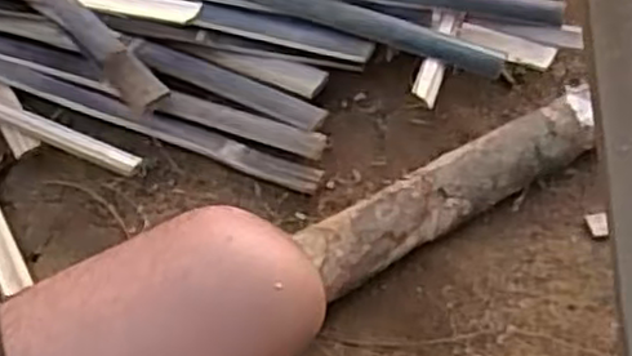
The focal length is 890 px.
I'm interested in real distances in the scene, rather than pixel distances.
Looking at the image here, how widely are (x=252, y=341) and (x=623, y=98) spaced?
8.62 inches

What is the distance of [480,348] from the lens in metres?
0.812

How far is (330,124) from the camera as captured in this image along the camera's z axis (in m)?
0.988

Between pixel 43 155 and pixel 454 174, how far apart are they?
0.443 meters

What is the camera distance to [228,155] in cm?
92.4

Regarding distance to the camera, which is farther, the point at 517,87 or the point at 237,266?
the point at 517,87

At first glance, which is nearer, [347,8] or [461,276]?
[461,276]

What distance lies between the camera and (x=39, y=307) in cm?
47.6

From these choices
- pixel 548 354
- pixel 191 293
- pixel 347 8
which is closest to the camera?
pixel 191 293

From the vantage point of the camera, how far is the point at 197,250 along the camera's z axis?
483 millimetres

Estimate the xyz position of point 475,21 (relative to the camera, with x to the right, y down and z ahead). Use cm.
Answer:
(16.9, -16.8, 96.4)

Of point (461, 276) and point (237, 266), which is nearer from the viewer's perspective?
point (237, 266)

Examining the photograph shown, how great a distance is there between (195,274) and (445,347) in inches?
15.66

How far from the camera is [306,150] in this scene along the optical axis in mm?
914

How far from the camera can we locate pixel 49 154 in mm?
957

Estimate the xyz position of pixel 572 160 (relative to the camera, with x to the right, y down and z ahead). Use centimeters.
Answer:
(25.8, -1.8, 92.1)

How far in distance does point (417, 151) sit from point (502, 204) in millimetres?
123

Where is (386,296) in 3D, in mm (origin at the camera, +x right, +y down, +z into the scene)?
(66, 112, 848)

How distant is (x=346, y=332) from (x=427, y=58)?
0.300 m

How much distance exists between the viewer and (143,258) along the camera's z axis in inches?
19.06

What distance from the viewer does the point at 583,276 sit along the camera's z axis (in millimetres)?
862

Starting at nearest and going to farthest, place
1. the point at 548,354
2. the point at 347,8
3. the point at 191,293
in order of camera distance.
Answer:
the point at 191,293, the point at 548,354, the point at 347,8

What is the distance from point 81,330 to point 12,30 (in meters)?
0.703
